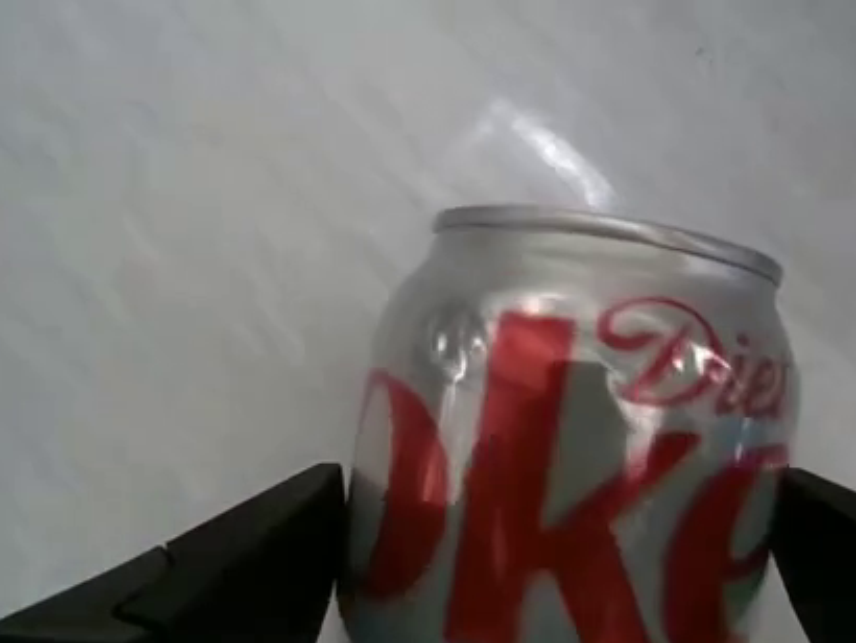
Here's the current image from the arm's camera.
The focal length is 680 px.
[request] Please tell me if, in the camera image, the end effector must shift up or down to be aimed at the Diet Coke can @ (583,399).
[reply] Direction: up.
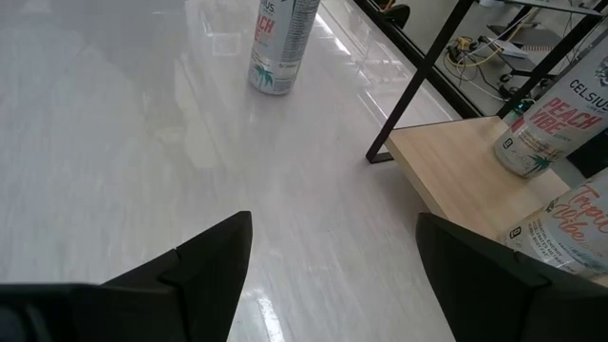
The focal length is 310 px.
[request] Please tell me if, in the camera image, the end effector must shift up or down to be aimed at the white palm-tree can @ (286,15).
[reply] Direction: up.
